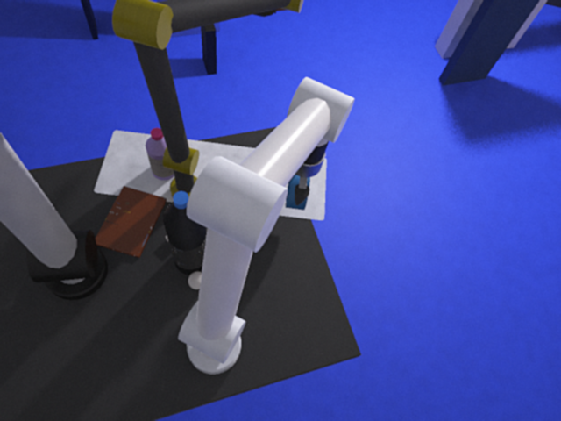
1. how far away is the spot at (81,281) from the camera in this shot
(Unit: cm) Number only.
103.2
2. Does the book located at (131,221) appear closer to the camera than the bottle located at (184,236) in this picture?
No.
3. Quick one: how much further out is the spot at (378,275) than the spot at (273,346) (cm)? Number only.
107.1
4. Along the viewing direction, how far away is the spot at (189,181) (cm)? Number only.
113.4
5. How far is the spot at (312,261) from me, looking through this camera (cm)? Number only.
115.8
6. Measure the book located at (131,221) to the bottle located at (184,236), straight line. (Unit: cm) Number only.
30.8
7. What's the camera's distance to the spot at (160,179) (cm)? Number only.
122.0
